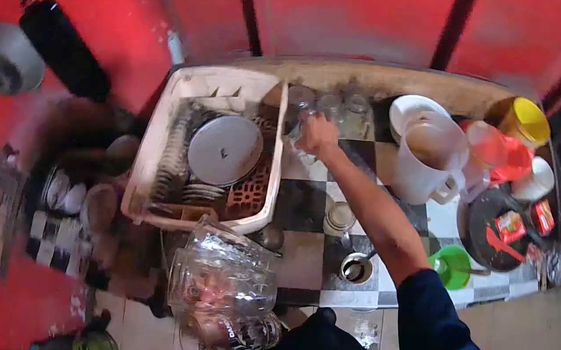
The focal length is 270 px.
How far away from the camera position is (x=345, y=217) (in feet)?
2.083

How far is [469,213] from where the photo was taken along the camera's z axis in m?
0.595

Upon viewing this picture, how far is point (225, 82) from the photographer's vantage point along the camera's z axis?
75.8 centimetres

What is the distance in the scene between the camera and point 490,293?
0.517 meters

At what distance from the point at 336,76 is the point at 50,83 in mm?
1094

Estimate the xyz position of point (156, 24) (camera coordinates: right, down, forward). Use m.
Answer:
(-0.335, -0.414, 0.604)

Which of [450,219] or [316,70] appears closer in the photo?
[450,219]

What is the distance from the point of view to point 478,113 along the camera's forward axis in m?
0.714

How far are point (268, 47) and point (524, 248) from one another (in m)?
1.000

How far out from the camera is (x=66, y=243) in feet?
2.895

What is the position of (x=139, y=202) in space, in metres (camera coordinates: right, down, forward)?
(-0.329, 0.061, 0.576)

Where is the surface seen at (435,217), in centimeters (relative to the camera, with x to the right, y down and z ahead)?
(41.0, 10.9, 63.3)

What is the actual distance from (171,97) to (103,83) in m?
0.344

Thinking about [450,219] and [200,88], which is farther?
[200,88]

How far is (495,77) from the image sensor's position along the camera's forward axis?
672 mm

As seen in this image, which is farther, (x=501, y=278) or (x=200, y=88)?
(x=200, y=88)

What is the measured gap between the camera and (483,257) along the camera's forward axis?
540 millimetres

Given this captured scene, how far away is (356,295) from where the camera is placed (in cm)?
57.0

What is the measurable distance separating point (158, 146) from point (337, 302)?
589 mm

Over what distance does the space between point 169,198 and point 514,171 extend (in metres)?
0.946

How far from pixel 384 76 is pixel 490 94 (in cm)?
37.6
